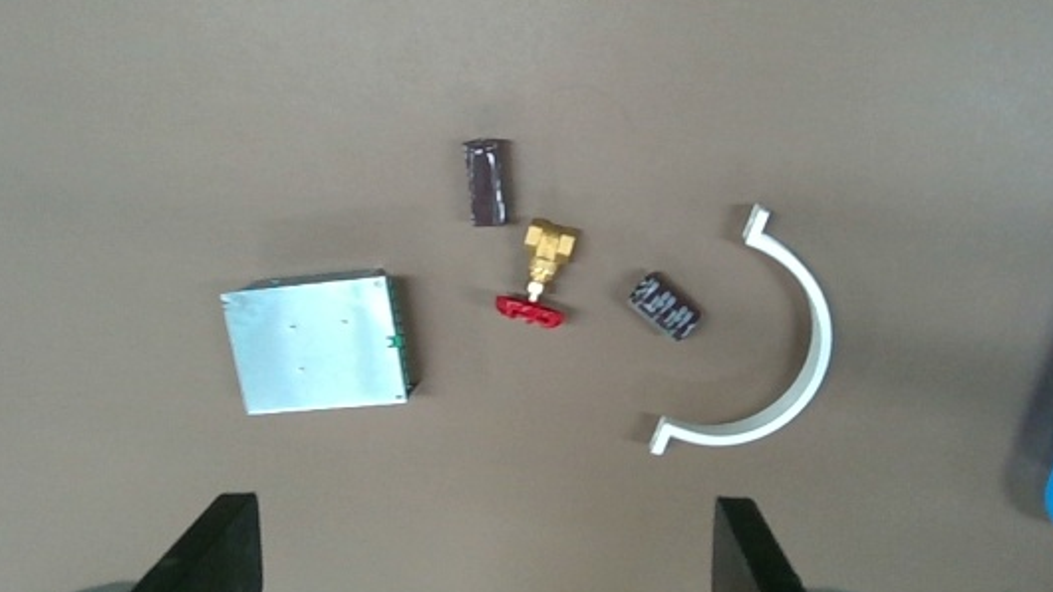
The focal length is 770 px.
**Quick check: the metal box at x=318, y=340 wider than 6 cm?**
yep

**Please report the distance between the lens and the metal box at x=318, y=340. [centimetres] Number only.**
57.8

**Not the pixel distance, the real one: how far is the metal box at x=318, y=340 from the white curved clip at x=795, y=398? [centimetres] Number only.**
35.6

